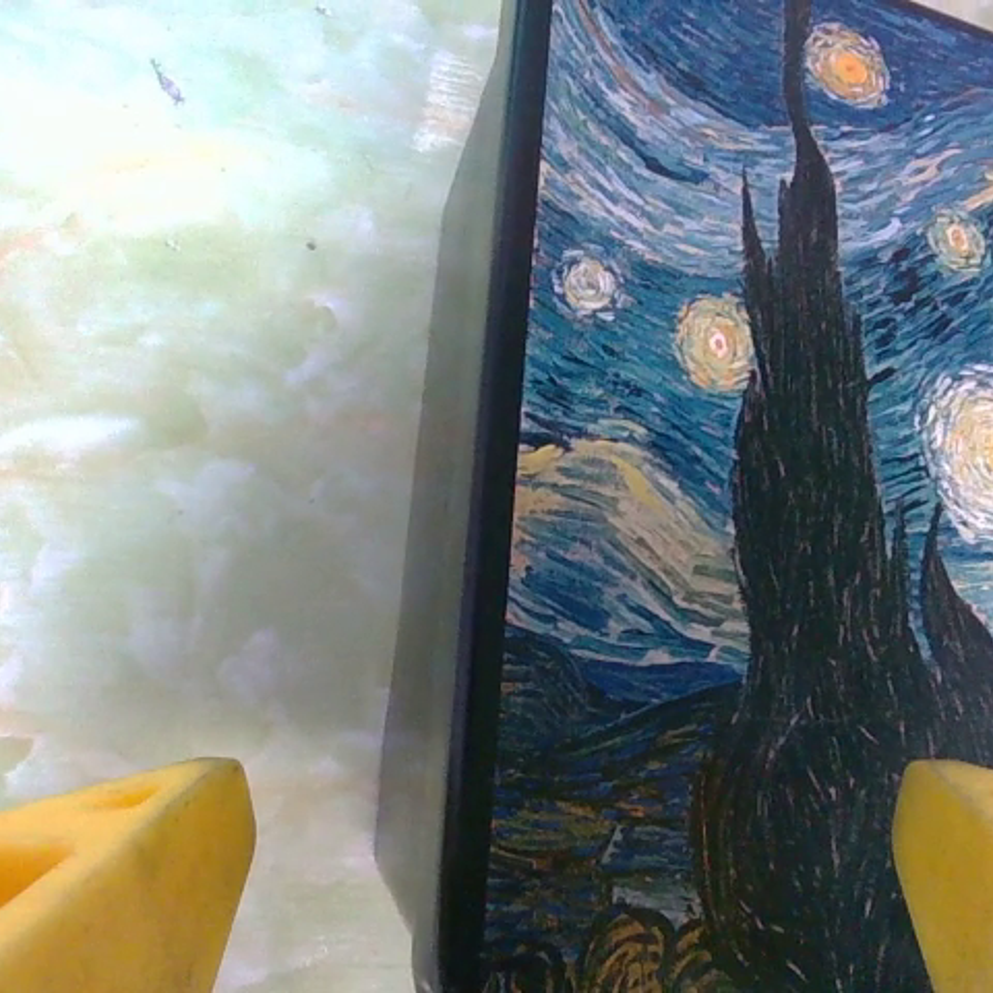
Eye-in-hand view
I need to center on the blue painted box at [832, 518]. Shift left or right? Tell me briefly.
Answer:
I'm going with right.
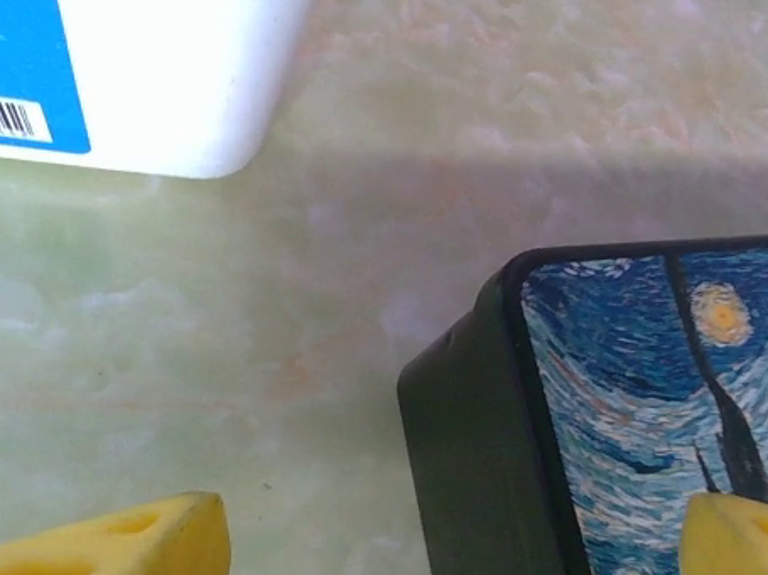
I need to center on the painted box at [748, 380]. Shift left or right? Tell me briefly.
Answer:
I'm going with right.
